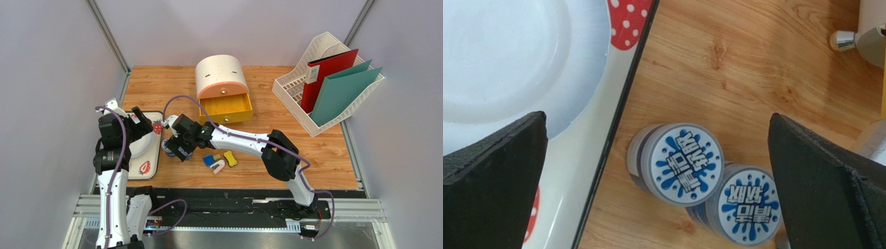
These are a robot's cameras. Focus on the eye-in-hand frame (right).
**Question:** Please estimate how far the white plate located at [456, 23] lies ahead of the gripper tips along its pointing axis. In centimeters, please. Reply in plain English.
**Answer:** Still 15.3cm.

**Question:** My fingers vs the white plate located at [456, 23]: how far apart, left to right? In centimeters, please. Reply in plain English.
**Answer:** Just about 16.6cm to the left.

